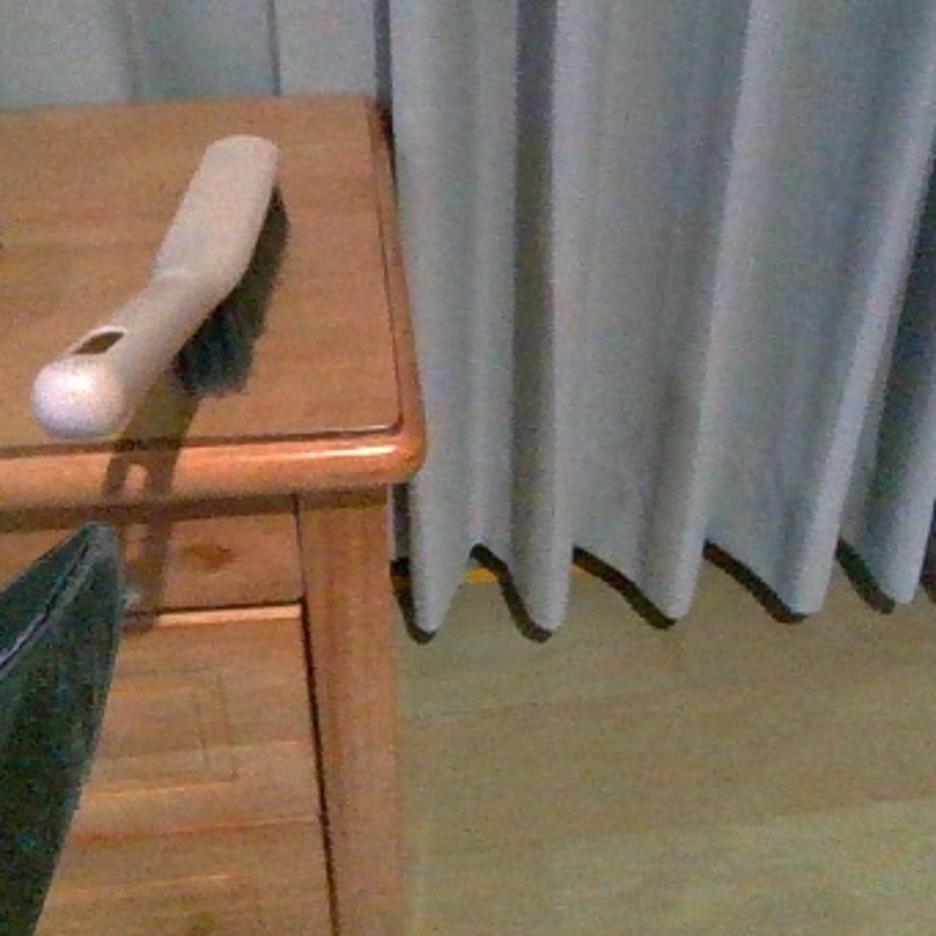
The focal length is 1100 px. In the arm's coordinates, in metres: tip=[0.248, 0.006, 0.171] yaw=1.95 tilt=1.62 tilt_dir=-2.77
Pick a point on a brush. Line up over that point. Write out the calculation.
Brush: at (190, 322)
Where the gripper would land: below the image
Offset right in the image ≈ -0.113 m
Offset up in the image ≈ 0.280 m
Image right, in the arm's axes = (cos(yaw), sin(yaw)) = (cos(1.95), sin(1.95)) = (-0.370, 0.929)
Image up, in the arm's axes = (-sin(yaw), cos(yaw)) = (-0.929, -0.370)
Move = offset right × image right + offset up × image up = -0.113 × (-0.370, 0.929) + 0.280 × (-0.929, -0.370) = (-0.218, -0.209) m
New position = tip + move = (0.248, 0.006) + (-0.218, -0.209) = (0.030, -0.203) m
Distance to move = √((-0.218)² + (-0.209)²) = 0.302 m
Already lined up (within 0.02 m)? 0.302 ≥ 0.02, so no
